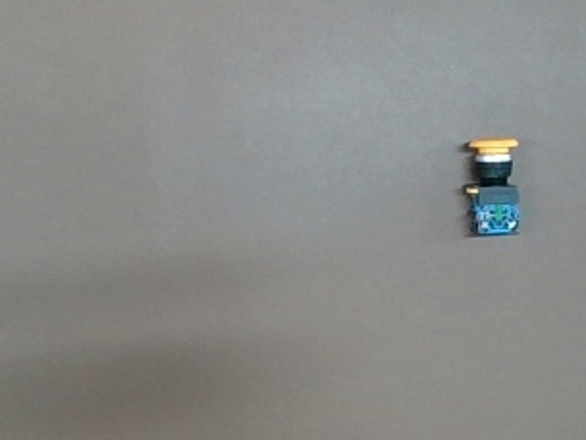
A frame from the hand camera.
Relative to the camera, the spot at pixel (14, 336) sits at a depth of 628 millimetres.
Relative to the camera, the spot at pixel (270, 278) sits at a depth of 631 millimetres.
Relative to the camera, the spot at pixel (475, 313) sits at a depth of 638 millimetres.
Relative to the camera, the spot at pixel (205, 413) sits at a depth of 637 millimetres.
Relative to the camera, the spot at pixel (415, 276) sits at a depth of 635 millimetres.
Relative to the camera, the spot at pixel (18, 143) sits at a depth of 617 millimetres.
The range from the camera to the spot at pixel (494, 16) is 622 millimetres.
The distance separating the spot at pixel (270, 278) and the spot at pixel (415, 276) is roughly 122 millimetres.
